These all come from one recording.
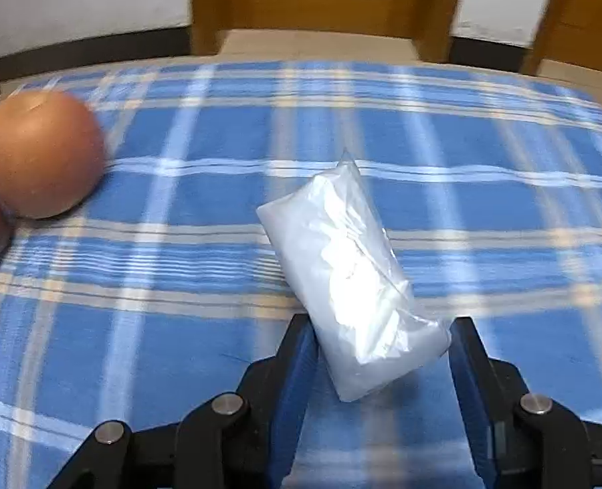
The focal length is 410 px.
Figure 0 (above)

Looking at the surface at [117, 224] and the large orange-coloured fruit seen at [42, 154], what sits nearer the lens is the large orange-coloured fruit seen at [42, 154].
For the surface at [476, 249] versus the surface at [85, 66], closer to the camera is the surface at [476, 249].
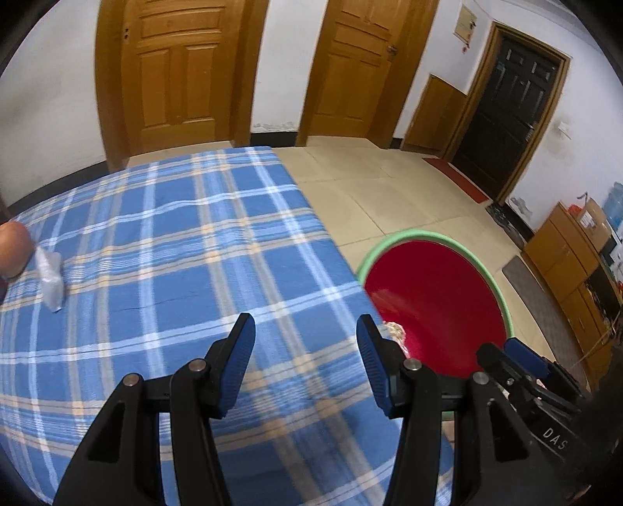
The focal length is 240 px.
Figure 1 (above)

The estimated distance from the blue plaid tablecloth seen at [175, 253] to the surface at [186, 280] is 0.033 m.
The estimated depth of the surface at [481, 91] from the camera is 1.593 m.
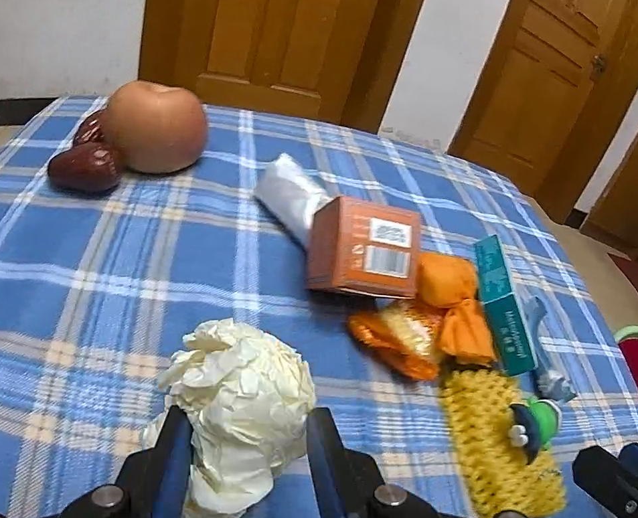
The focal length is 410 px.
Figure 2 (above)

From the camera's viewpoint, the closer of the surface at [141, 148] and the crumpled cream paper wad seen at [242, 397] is the crumpled cream paper wad seen at [242, 397].
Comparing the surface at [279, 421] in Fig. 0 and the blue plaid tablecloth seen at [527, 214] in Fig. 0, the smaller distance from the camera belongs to the surface at [279, 421] in Fig. 0.
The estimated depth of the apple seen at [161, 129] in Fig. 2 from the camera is 0.243 m.
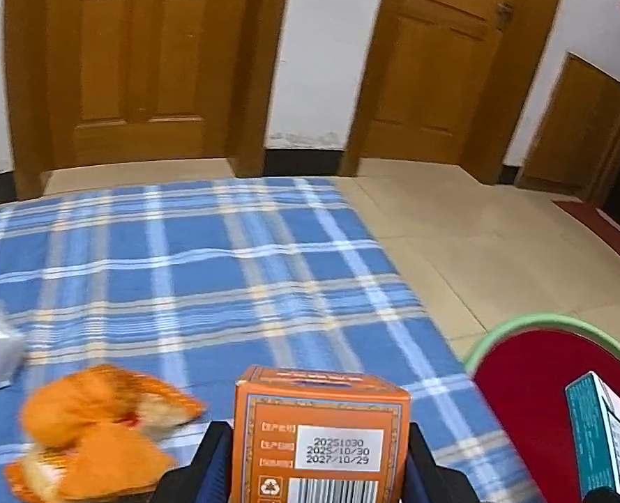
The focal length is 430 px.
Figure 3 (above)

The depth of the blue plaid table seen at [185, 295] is 0.283 m.
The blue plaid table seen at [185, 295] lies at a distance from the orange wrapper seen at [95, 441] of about 0.142 m.
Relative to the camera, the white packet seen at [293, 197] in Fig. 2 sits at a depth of 0.250 m.
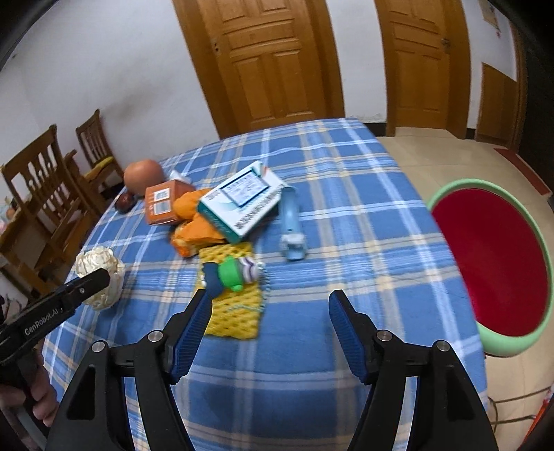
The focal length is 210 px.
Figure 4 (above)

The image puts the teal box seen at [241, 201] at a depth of 0.186 m.
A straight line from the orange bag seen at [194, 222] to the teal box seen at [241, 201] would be 0.048 m long.
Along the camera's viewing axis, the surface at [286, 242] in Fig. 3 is 0.352 m out.
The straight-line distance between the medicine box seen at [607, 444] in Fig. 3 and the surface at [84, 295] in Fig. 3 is 0.319 m.
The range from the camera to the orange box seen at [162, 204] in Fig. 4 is 0.201 m.
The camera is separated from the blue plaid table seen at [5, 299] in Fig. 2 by 0.158 m.
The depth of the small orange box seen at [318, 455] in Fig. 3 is 0.091 m.
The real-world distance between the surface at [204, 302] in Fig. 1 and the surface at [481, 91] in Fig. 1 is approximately 3.028 m.
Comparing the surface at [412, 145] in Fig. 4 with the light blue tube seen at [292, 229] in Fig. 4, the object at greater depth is the surface at [412, 145] in Fig. 4.
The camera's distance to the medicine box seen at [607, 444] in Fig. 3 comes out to 0.140 m.
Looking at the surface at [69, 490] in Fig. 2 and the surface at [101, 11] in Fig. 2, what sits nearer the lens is the surface at [69, 490] in Fig. 2.
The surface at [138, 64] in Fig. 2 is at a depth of 1.302 m.
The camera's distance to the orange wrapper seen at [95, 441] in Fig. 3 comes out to 0.149 m.
